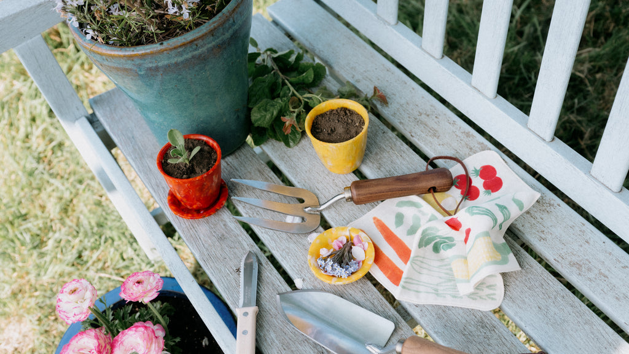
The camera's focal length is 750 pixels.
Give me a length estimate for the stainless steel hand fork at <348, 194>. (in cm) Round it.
27 cm

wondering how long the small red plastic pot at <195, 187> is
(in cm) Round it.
11 cm

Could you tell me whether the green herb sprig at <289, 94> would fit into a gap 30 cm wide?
Yes

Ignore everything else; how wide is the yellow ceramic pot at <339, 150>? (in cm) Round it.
10 cm

